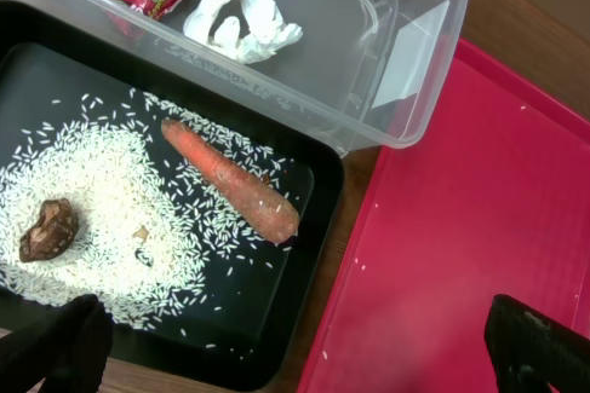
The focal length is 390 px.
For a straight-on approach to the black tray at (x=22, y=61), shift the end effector twenty centimetres to the left and two centimetres up.
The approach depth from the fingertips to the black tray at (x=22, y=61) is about twenty-two centimetres.
